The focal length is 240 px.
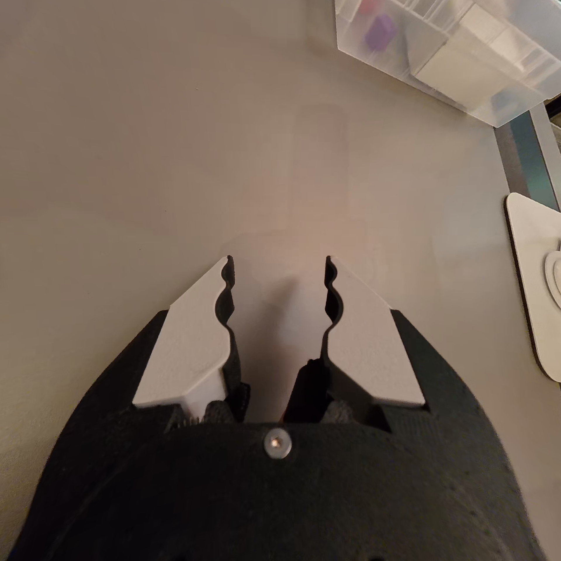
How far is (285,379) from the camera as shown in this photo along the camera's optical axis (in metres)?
0.150

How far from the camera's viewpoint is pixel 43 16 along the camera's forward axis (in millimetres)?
147

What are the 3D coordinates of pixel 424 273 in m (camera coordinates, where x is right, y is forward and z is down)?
(0.133, 0.216, -0.007)

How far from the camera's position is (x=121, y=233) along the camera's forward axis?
0.446ft

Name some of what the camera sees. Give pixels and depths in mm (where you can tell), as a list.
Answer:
- white mailer box (455, 69): 259 mm
- purple cube (379, 33): 230 mm
- clear plastic bin (455, 51)

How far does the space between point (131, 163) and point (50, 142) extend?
1.56 inches

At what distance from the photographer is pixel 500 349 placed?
0.754 ft

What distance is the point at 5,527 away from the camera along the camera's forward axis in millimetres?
96

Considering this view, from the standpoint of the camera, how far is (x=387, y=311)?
0.091 metres

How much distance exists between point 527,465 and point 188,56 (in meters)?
0.440

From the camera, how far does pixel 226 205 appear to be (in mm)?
163

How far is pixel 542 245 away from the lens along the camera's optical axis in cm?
29.6

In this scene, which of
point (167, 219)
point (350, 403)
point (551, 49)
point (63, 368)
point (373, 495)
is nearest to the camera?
point (373, 495)

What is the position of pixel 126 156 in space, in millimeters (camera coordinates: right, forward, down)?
(-96, 147, -77)

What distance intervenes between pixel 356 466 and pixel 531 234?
0.399 meters

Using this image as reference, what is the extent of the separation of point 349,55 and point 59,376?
0.364 m

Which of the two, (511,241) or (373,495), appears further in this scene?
(511,241)

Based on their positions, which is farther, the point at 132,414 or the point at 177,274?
the point at 177,274
